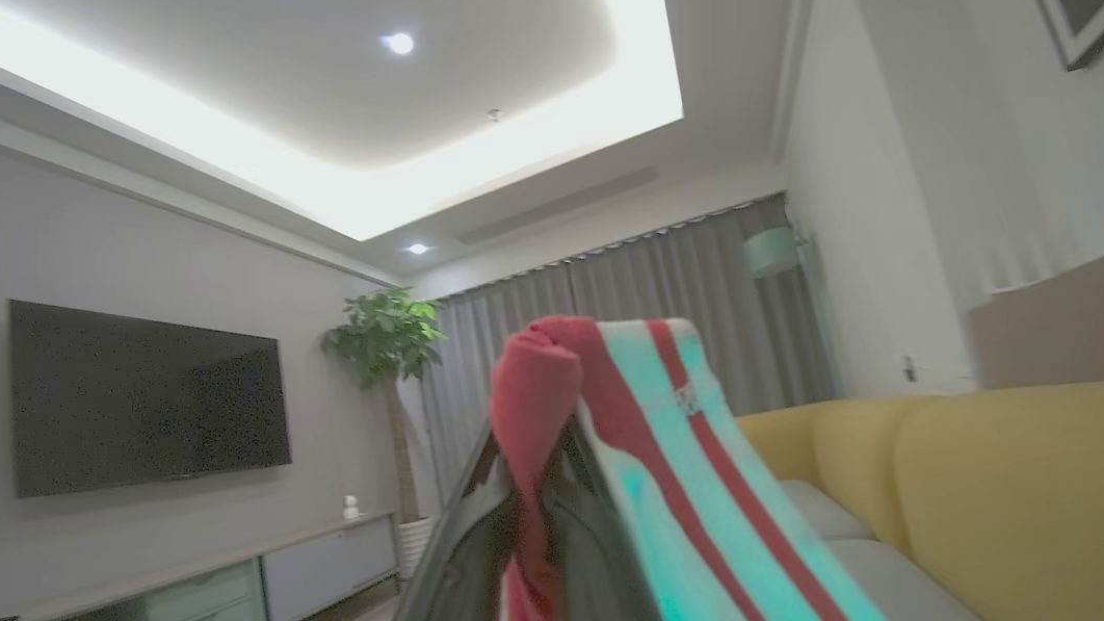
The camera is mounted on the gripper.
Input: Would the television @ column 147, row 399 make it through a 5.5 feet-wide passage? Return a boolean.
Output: true
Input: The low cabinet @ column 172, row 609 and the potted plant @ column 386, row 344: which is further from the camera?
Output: the potted plant
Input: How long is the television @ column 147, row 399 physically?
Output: ~3.8 feet
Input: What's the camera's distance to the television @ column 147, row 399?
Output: ~7.1 feet
